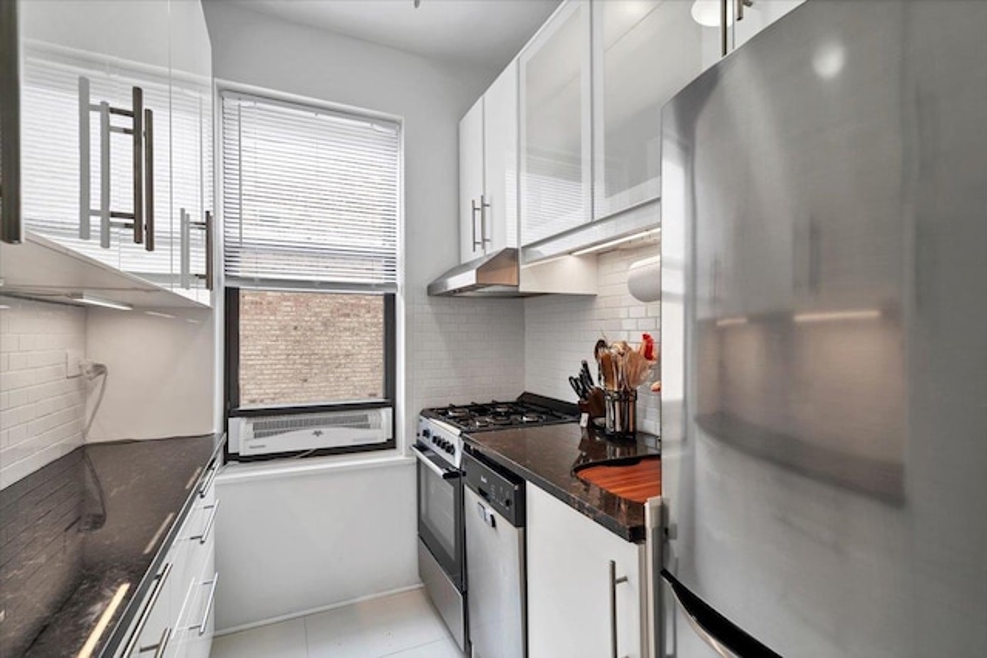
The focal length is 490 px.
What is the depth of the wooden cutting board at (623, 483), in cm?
145.9
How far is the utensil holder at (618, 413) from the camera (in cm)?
195.4
